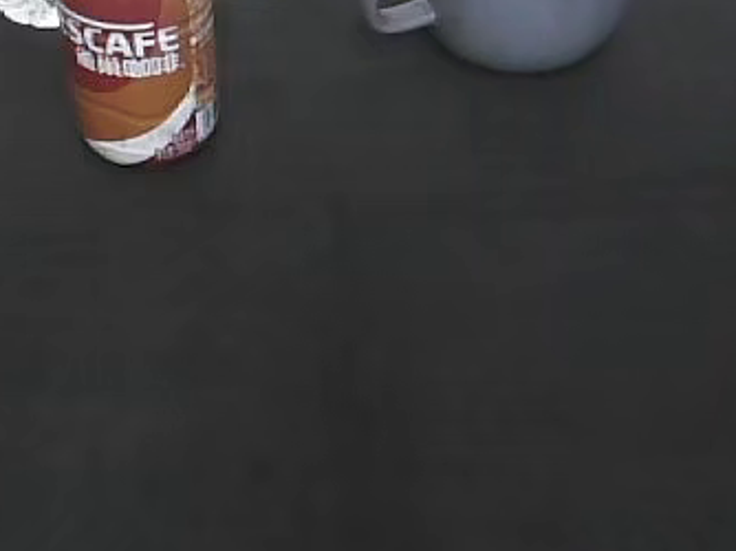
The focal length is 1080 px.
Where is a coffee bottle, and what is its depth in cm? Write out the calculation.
Pixel: (135, 51)
Opposite edges: (73, 57), (214, 50)
Size in pixels = √((214 − 73)² + (57 − 50)²) = 141 px
Real size ≈ 4.4 cm
Distance from the camera = focal length × real size ÷ size in pixels = 1080 × 4.4 ÷ 141 = 33.7 cm
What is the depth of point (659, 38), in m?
0.398
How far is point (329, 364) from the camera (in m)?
0.307
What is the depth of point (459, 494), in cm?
27.9
